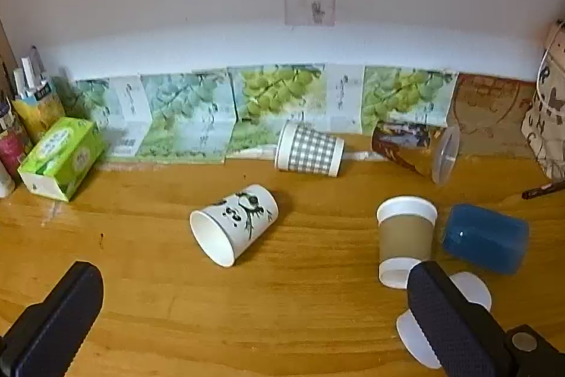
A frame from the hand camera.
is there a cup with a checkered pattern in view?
Yes, near the back of the table.
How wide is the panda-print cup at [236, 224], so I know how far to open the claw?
6.0 centimetres
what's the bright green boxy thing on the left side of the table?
It looks like a small pack or box of tissues.
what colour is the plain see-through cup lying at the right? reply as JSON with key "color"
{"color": "blue"}
